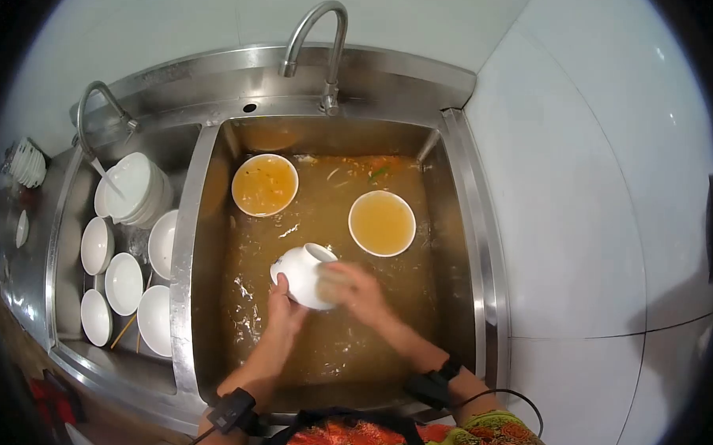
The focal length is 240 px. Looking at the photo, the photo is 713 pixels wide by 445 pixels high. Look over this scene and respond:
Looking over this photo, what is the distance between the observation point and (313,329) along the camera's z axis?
0.493 meters

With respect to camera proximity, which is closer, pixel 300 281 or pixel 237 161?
pixel 300 281

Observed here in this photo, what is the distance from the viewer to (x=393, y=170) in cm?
63.1

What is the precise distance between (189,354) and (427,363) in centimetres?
38.6

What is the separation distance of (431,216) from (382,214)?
0.442 feet

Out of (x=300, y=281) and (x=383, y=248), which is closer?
(x=300, y=281)

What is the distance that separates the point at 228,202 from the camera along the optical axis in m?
0.537

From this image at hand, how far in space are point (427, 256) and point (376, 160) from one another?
0.283 m

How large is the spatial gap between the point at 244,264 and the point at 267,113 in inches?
13.51

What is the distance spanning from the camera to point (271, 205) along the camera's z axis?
0.558 m

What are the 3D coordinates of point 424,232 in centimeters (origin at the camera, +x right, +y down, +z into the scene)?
(17.0, 2.4, 58.8)

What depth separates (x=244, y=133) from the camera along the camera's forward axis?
0.508 meters

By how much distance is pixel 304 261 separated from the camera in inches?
19.03

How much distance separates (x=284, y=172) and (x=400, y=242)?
33.1 cm

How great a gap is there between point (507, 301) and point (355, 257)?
353 mm

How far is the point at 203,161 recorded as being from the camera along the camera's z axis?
401mm

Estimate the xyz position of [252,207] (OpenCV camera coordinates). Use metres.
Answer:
(-0.251, -0.037, 0.549)

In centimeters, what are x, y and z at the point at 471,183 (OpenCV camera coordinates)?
(24.9, -8.5, 47.8)

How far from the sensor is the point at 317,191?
1.966ft

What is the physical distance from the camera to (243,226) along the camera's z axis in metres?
0.533
